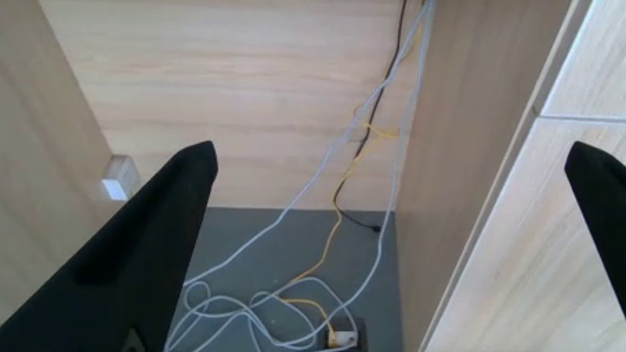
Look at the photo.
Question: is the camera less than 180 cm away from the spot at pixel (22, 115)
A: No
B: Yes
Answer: B

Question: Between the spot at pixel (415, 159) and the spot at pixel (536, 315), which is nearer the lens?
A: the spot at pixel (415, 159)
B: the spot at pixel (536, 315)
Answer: B

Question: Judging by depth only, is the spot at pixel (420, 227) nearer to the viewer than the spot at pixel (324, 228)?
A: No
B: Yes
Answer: B

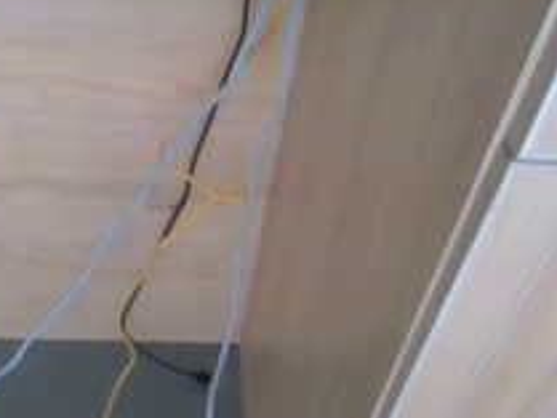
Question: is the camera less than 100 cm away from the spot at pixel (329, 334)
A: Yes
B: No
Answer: A

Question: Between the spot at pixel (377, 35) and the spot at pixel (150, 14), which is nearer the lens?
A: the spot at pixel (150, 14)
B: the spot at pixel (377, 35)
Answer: B

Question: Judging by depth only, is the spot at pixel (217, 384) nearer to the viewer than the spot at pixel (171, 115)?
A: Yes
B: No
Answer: B

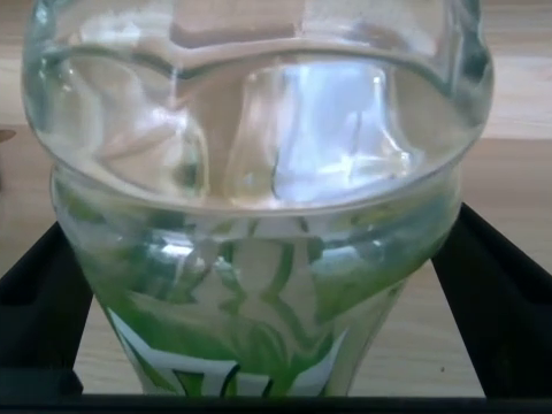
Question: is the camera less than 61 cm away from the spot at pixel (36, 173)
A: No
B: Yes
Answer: B

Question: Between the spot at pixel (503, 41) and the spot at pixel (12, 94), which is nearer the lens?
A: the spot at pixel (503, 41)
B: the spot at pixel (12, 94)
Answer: A

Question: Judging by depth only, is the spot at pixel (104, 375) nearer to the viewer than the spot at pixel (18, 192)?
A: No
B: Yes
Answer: B

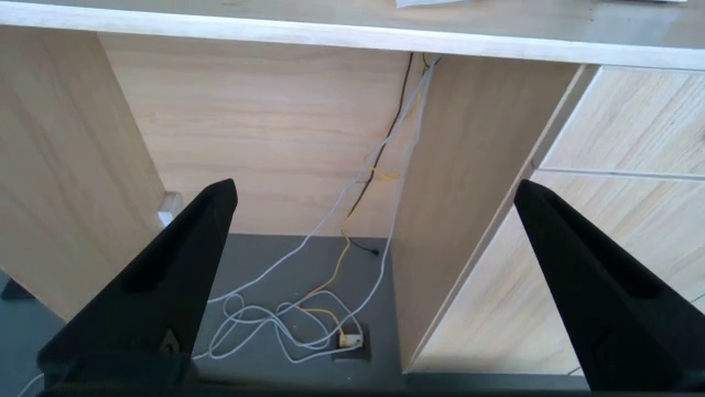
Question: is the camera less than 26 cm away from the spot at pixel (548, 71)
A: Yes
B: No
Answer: B

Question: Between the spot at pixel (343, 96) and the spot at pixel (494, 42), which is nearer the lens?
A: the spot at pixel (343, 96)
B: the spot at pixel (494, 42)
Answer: B

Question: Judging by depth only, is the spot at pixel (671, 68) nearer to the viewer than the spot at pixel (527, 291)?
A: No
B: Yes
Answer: B

